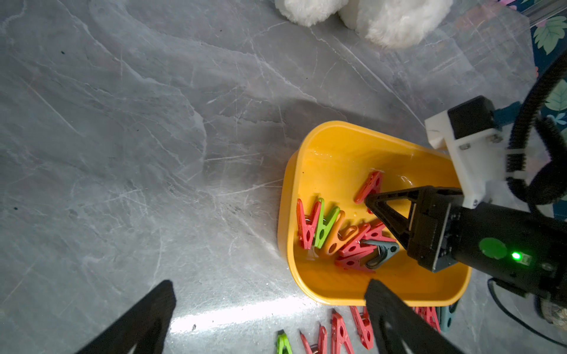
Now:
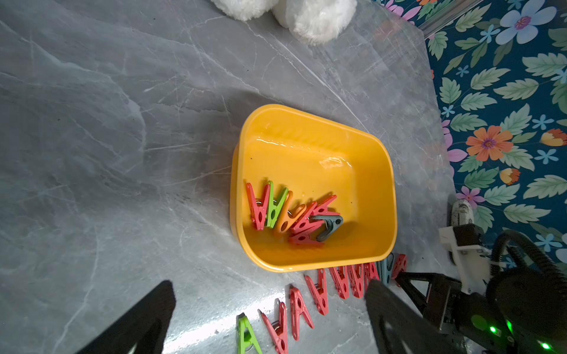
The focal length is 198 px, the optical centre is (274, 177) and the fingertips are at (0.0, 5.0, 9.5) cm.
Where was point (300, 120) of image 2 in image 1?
[362, 137]
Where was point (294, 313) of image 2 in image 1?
[335, 340]
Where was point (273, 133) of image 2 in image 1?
[330, 148]
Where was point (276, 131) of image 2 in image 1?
[334, 146]
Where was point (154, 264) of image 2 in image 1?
[205, 269]
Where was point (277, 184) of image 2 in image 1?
[328, 202]
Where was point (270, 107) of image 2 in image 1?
[333, 124]
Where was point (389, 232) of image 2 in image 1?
[459, 274]
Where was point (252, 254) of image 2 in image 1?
[296, 273]
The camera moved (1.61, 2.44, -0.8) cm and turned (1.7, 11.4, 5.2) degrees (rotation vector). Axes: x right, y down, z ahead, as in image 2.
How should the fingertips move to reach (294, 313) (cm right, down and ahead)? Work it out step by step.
Same point in image 1: (335, 340)
Lens distortion: small
Corrected for the turn = (335, 340) rotated by (-1.7, -11.4, -5.2) degrees = (309, 338)
Shift in y = 338 - 313 = 25 px
Pixels from centre = 338 - 177 = 161 px
Depth = (focal length × move down - pixels from centre × move ahead) / shift = (198 × 2.44 - 161 × (-0.8)) / 25 = (483.12 - (-128.8)) / 25 = 611.92 / 25 = 24.5 cm
Right of the camera ≈ 2.5 cm
Down from the camera ≈ 15.7 cm
From the fingertips = (right, down, depth) - fingertips = (2.5, 15.7, 24.5) - (0.0, 5.0, 9.5) = (2.5, 10.7, 15.0) cm
Between the fingers? no
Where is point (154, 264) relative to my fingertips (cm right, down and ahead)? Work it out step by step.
Same point in image 1: (205, 269)
Lens distortion: small
Corrected for the turn = (205, 269) rotated by (-1.7, -11.4, -5.2) degrees = (166, 294)
Shift in y = 294 - 264 = 30 px
Pixels from centre = 294 - 177 = 117 px
Depth = (focal length × move down - pixels from centre × move ahead) / shift = (198 × 2.44 - 117 × (-0.8)) / 30 = (483.12 - (-93.6)) / 30 = 576.72 / 30 = 19.2 cm
Right of the camera ≈ -11.6 cm
Down from the camera ≈ 7.9 cm
From the fingertips = (right, down, depth) - fingertips = (-11.6, 7.9, 19.2) - (0.0, 5.0, 9.5) = (-11.6, 2.9, 9.7) cm
Between the fingers? no
